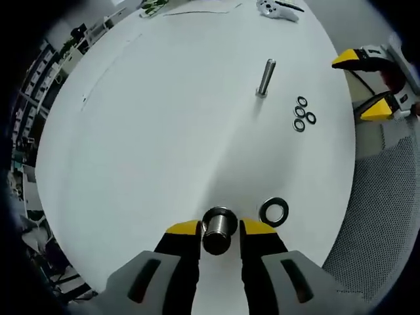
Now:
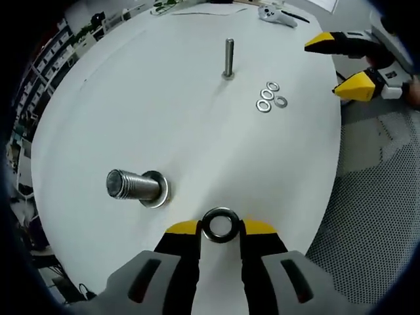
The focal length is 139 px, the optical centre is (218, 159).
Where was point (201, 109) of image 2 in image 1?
[246, 134]
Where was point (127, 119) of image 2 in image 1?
[163, 150]
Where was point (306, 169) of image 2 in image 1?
[334, 177]
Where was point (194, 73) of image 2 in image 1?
[225, 90]
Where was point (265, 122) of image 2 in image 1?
[302, 141]
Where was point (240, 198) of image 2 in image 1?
[291, 211]
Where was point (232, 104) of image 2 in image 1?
[273, 126]
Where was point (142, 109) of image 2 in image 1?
[179, 137]
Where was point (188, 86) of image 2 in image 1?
[225, 108]
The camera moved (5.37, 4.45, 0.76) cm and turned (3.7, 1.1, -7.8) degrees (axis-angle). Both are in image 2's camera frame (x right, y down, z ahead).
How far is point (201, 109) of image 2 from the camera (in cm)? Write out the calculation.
Match in image 1: (246, 134)
Lens distortion: small
With the camera's turn undone = (246, 134) rotated by (-3.7, -1.1, 7.8) degrees = (245, 147)
Disparity in x = 245 − 201 = 44 px
Pixels from centre = 245 − 218 = 27 px
Depth = (focal length × move right − pixels from centre × move ahead) / disparity = (139 × 5.37 − 27 × 0.76) / 44 = (746.43 − 20.52) / 44 = 725.91 / 44 = 16.5 cm
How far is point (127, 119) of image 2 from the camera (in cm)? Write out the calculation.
Match in image 1: (163, 150)
Lens distortion: too large to triangulate
Estimated depth ≈ 15.5 cm
